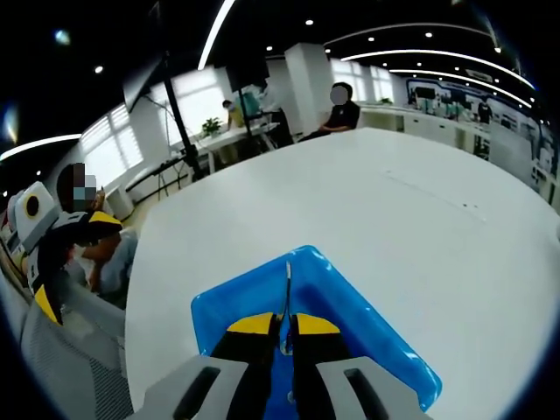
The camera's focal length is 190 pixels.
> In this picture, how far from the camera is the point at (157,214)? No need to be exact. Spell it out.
Eighteen inches
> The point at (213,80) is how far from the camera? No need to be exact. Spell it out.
One hundred twelve inches
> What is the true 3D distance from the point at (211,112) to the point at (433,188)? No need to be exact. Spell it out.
One hundred sixty-one inches
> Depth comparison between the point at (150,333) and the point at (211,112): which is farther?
The point at (211,112)
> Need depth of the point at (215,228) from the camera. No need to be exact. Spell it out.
Thirteen inches
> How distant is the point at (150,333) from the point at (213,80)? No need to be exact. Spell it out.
One hundred seventy-two inches
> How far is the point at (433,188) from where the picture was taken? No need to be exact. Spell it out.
Eleven inches
